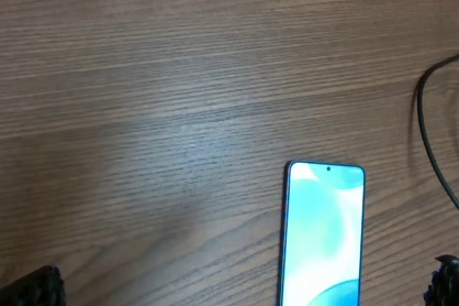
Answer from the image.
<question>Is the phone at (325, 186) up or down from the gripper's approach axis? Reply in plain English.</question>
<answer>In the tool frame, pointing straight at the phone at (325, 186) requires the gripper to move down.</answer>
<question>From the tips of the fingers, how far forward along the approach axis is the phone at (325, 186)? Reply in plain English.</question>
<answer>The gripper's remaining advance to be level with the phone at (325, 186) is 0.197 m.</answer>
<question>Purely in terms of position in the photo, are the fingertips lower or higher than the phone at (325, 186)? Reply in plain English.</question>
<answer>The fingertips are lower in the photo.</answer>
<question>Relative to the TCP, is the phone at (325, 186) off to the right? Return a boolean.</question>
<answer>True</answer>
